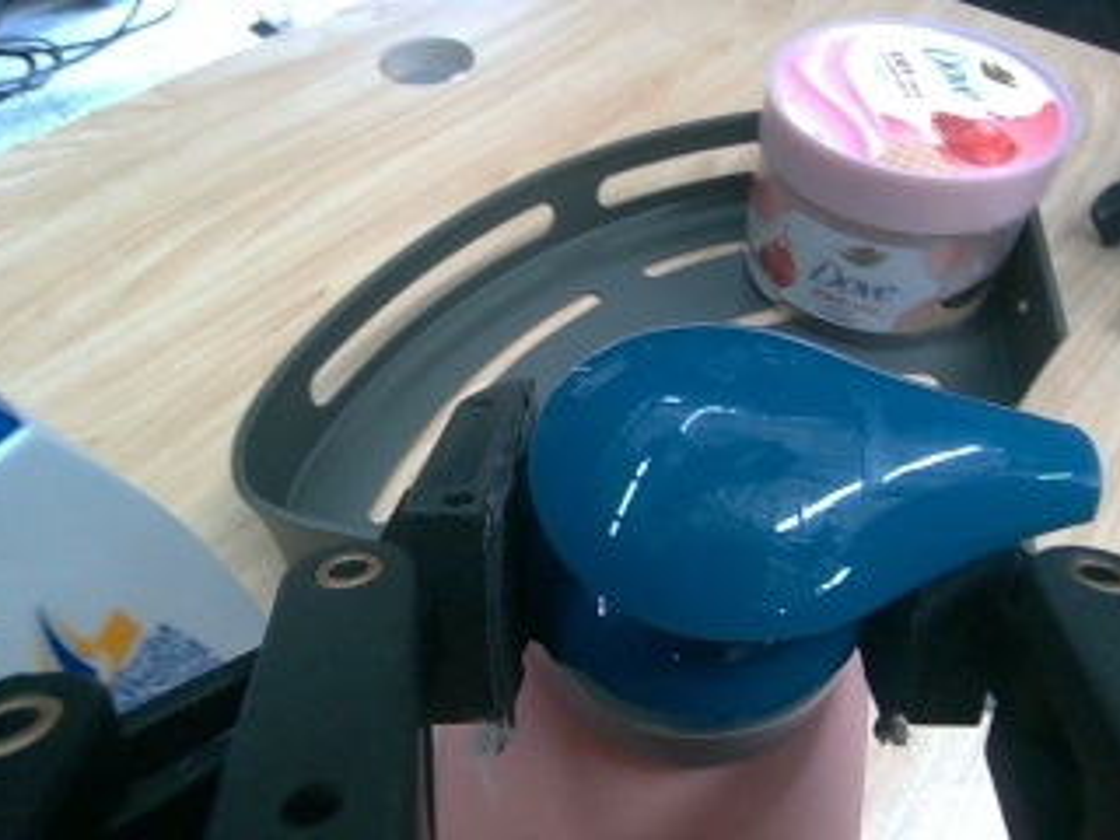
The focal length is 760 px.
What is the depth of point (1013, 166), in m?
0.22
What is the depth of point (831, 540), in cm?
7.4
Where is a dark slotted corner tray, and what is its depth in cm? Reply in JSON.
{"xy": [323, 449], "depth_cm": 24.2}
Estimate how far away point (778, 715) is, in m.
0.09
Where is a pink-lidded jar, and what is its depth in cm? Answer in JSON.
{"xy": [922, 120], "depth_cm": 23.2}
